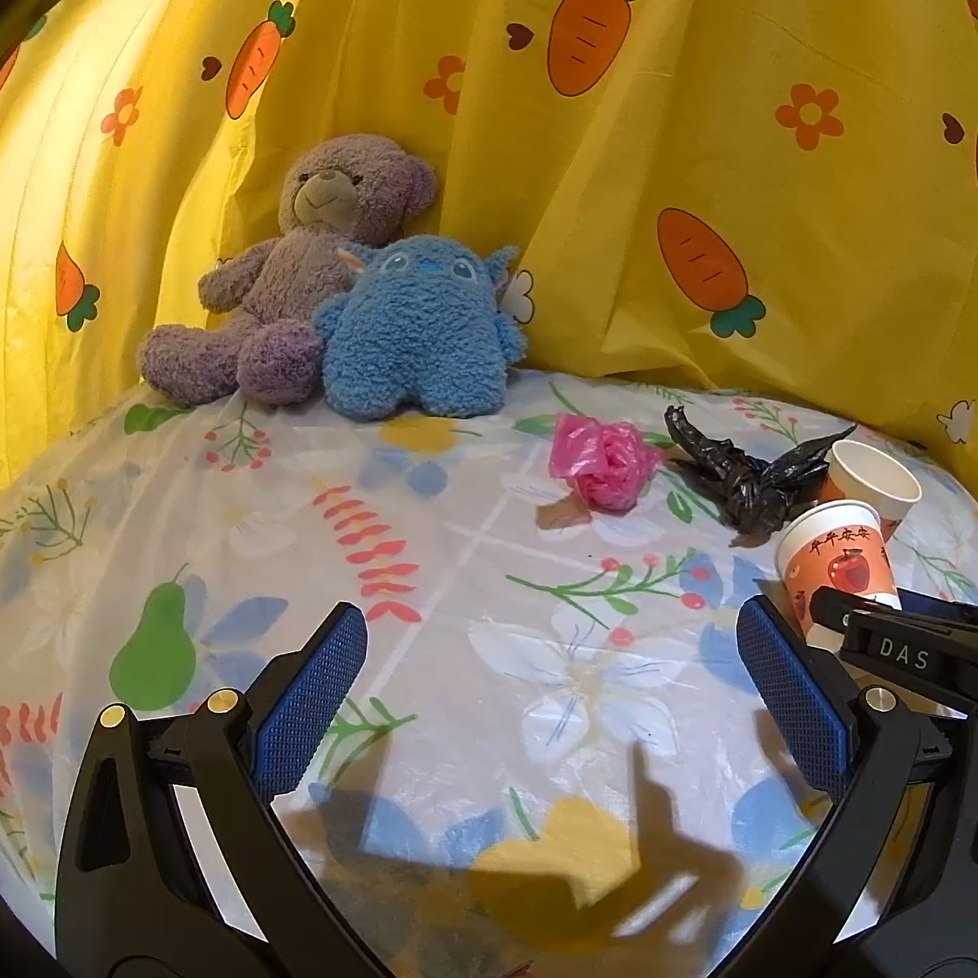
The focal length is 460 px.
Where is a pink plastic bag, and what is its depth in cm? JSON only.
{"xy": [609, 463], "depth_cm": 28.7}
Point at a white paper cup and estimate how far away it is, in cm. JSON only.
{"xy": [835, 545], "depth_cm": 20.5}
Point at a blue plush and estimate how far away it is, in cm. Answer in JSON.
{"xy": [421, 334], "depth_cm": 36.5}
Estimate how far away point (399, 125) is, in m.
0.412
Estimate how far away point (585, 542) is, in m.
0.279
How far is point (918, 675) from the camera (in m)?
0.099
